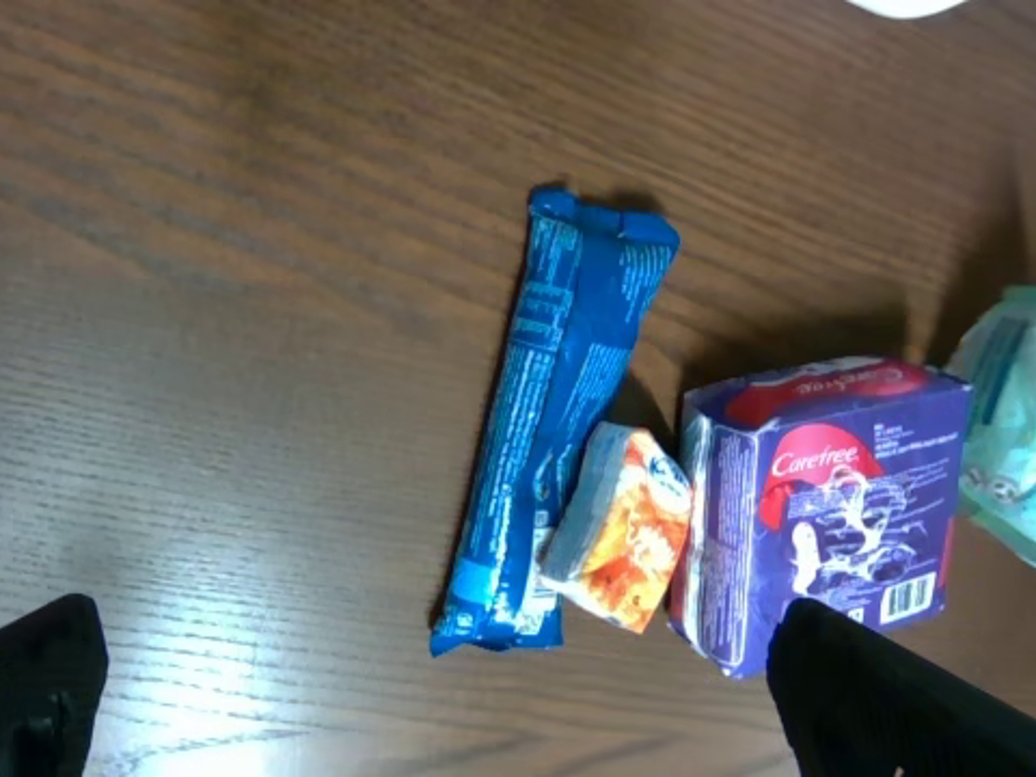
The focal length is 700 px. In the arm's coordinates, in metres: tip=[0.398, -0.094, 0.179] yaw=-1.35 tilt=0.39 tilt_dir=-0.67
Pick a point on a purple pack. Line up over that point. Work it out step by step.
Purple pack: at (823, 443)
Where the gripper would land: (280, 379)
Offset right in the picture: about 0.205 m
Offset up in the picture: about -0.026 m
Picture right, in the arm's axes = (cos(yaw), sin(yaw)) = (cos(-1.35), sin(-1.35)) = (0.219, -0.976)
Picture up, in the arm's axes = (-sin(yaw), cos(yaw)) = (0.976, 0.219)
Move = offset right * picture right + offset up * picture up = 0.205 * (0.219, -0.976) + (-0.026) * (0.976, 0.219) = (0.020, -0.206) m
Target = tip + move = (0.398, -0.094) + (0.020, -0.206) = (0.418, -0.300) m
Length of the move = sqrt(0.020^2 + (-0.206)^2) = 0.207 m
Lined up before moving (within 0.02 m)? 0.207 >= 0.02, so no
